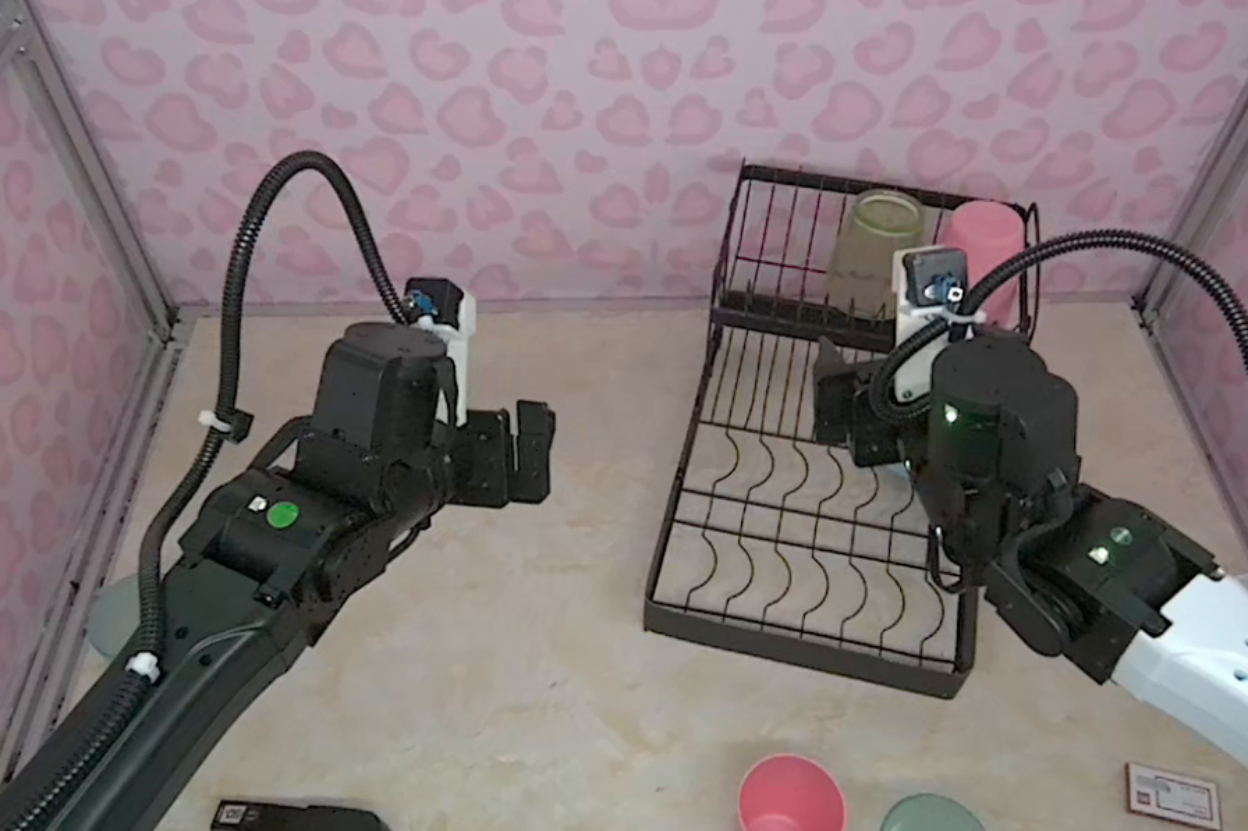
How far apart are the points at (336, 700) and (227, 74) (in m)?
0.610
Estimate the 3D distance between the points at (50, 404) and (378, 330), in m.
0.611
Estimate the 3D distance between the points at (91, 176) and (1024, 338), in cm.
92.5
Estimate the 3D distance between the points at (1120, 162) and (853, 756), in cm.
69.6
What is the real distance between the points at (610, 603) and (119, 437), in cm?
60.2
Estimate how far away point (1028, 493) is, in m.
0.528
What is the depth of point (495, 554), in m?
1.023
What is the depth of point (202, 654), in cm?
47.0
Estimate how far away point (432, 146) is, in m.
1.095
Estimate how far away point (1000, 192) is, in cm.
115.2
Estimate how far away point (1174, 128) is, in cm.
108.4
